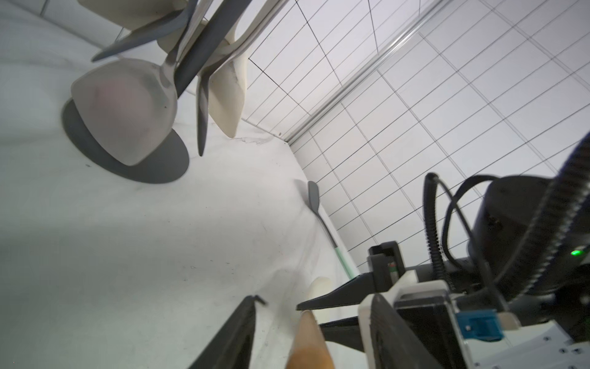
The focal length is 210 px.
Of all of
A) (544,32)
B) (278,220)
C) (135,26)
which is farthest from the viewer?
(544,32)

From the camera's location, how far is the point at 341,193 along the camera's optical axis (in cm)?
77.9

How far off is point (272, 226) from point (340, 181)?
1.374 ft

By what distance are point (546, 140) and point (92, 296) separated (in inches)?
35.80

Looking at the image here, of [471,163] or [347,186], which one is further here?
[347,186]

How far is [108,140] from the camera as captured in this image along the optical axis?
229 mm

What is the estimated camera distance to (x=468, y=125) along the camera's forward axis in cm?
61.9

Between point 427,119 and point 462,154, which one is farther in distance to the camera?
point 427,119

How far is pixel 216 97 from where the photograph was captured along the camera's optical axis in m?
0.285

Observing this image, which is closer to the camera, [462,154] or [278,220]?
[278,220]

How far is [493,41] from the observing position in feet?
1.997

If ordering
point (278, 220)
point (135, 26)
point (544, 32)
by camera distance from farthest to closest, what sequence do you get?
point (544, 32) → point (278, 220) → point (135, 26)

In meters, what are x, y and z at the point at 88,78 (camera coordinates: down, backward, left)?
(-0.107, -0.222, 0.233)

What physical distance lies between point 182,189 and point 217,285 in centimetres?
13.8

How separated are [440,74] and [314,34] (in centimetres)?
42.5

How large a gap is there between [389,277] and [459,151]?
0.621 meters

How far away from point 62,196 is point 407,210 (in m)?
0.740

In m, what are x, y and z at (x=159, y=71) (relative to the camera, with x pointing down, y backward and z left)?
(-0.119, -0.229, 0.162)

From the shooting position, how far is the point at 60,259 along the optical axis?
167 millimetres

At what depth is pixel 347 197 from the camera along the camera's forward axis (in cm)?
76.9

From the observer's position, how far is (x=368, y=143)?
0.749 m

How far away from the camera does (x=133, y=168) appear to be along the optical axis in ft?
0.839

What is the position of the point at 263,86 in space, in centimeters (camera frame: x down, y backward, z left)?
(-26.9, -60.2, 12.2)
